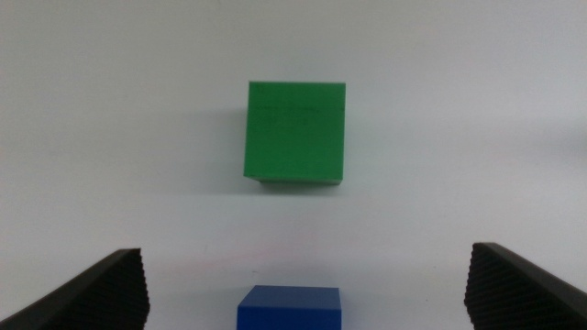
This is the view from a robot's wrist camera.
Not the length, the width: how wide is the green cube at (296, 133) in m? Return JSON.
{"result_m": 0.048}
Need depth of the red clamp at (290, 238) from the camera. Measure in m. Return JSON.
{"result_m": null}
